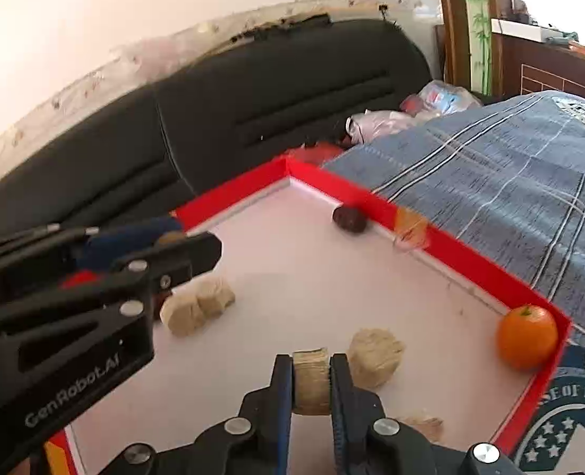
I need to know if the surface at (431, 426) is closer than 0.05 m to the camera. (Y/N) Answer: N
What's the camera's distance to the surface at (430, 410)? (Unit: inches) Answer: 5.1 in
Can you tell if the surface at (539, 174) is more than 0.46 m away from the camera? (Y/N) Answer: N
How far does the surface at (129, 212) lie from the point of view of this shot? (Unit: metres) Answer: 0.806 m
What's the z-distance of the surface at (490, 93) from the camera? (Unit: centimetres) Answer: 119.9 cm
